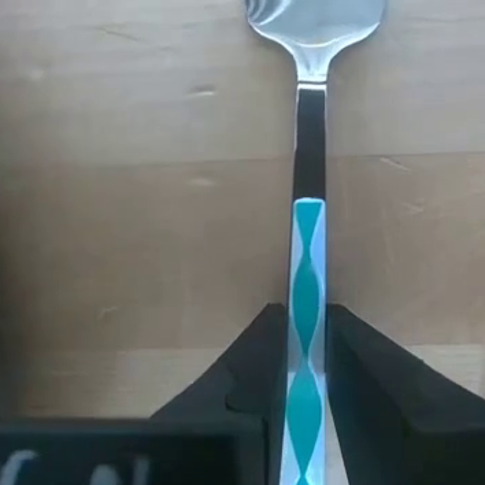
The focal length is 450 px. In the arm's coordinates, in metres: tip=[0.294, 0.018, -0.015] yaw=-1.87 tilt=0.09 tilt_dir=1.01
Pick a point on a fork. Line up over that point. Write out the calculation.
Fork: at (307, 260)
Going straight down, the gripper lands at: (312, 321)
Gap right in the picture: about -0.001 m
Gap up in the picture: about 0.018 m
Picture right, in the arm's axes = (cos(yaw), sin(yaw)) = (cos(-1.87), sin(-1.87)) = (-0.295, -0.956)
Picture up, in the arm's axes = (-sin(yaw), cos(yaw)) = (0.956, -0.295)
Move = gap right * picture right + gap up * picture up = -0.001 * (-0.295, -0.956) + 0.018 * (0.956, -0.295) = (0.018, -0.004) m
Target = tip + move = (0.294, 0.018) + (0.018, -0.004) = (0.312, 0.014) m
Length of the move = sqrt(0.018^2 + (-0.004)^2) = 0.018 m
Lined up already (within 0.02 m)? 0.018 < 0.02, so yes
